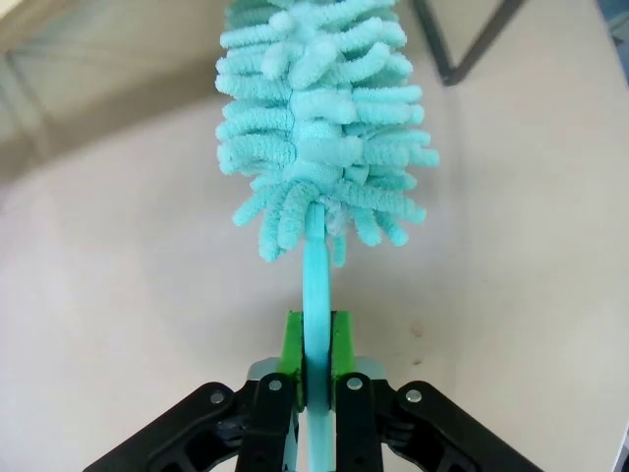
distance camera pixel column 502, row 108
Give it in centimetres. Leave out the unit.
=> 20.4
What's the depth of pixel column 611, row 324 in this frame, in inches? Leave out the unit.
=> 8.2
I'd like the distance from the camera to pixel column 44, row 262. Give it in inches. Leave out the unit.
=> 9.2
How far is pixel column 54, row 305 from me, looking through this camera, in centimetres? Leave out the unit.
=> 23.6
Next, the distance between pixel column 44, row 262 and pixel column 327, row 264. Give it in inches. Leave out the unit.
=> 10.0
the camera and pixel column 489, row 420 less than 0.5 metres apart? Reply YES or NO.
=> YES
